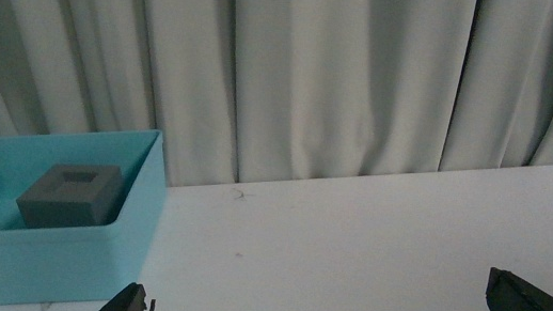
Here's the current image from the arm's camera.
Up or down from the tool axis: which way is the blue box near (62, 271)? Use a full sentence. In gripper coordinates, the vertical direction toward the blue box near (62, 271) is down.
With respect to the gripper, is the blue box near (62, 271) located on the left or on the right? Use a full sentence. To center on the blue box, the arm must translate left.
